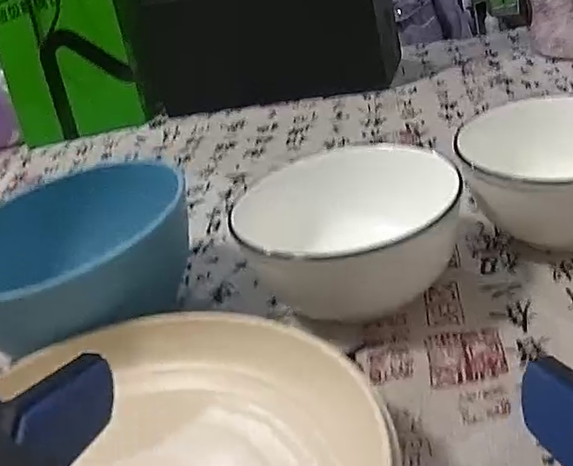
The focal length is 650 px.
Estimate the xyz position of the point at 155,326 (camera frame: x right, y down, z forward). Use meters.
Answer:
(-0.060, 0.043, 0.292)

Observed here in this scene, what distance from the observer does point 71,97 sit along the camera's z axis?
745 mm

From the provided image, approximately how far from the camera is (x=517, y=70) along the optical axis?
0.61m

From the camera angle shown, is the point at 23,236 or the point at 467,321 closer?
the point at 467,321

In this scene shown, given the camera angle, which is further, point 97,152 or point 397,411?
point 97,152

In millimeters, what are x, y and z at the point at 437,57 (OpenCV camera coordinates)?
(177, -205, 726)

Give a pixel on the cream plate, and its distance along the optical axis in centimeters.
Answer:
[230, 416], 26.9 centimeters

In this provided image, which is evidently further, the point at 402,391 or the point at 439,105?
the point at 439,105

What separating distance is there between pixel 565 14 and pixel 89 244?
20.56 inches

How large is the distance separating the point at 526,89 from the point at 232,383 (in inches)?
17.11

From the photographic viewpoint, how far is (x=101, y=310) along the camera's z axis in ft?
0.97

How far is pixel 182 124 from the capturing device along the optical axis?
0.71m

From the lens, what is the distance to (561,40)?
2.049 feet

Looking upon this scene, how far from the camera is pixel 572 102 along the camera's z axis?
0.37 metres

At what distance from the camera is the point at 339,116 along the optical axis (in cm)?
61.8

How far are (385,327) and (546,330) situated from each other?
0.263 feet

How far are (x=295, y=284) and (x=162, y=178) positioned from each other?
0.13 meters

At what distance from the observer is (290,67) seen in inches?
26.34
